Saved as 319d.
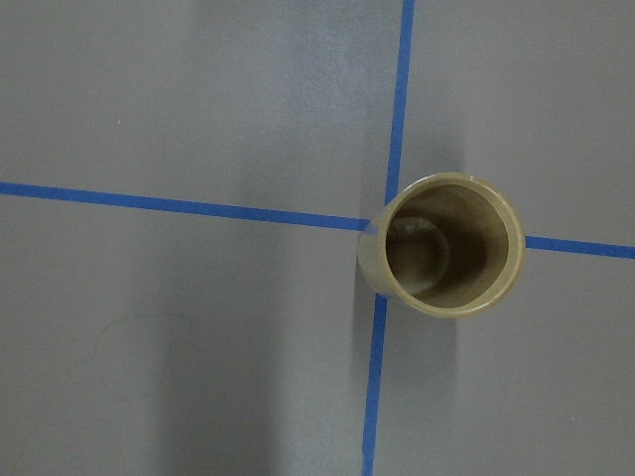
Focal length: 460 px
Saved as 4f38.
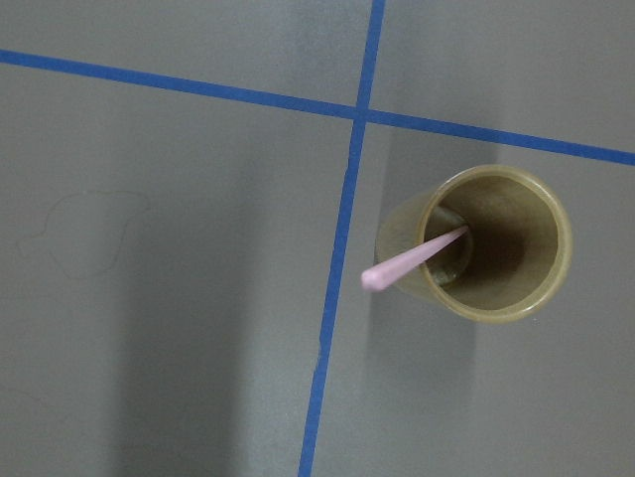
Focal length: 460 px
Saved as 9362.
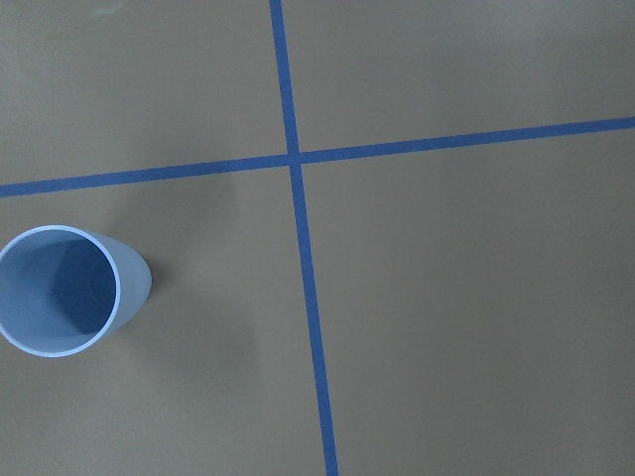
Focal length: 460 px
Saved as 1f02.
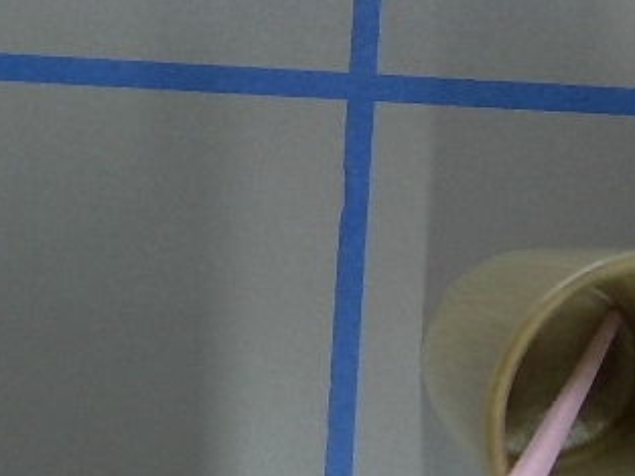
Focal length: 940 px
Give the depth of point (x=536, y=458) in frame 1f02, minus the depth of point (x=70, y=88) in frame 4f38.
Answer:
-0.159 meters
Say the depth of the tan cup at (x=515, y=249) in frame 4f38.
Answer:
0.286 meters
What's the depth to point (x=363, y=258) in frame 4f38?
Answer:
0.363 meters
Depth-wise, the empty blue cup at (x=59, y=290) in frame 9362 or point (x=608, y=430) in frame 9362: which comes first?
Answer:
the empty blue cup at (x=59, y=290) in frame 9362
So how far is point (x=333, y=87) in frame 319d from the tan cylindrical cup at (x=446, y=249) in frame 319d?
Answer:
0.168 meters
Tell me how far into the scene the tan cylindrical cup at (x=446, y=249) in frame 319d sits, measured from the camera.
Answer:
0.375 meters
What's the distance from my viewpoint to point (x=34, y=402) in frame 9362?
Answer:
0.381 meters
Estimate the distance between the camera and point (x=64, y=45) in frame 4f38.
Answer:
0.356 meters
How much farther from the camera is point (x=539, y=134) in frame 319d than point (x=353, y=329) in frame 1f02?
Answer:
0.053 meters
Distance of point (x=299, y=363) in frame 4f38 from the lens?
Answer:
0.360 meters
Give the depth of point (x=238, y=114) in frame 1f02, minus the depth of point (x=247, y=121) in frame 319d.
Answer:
-0.052 meters
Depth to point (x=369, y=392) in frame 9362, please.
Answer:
0.395 meters
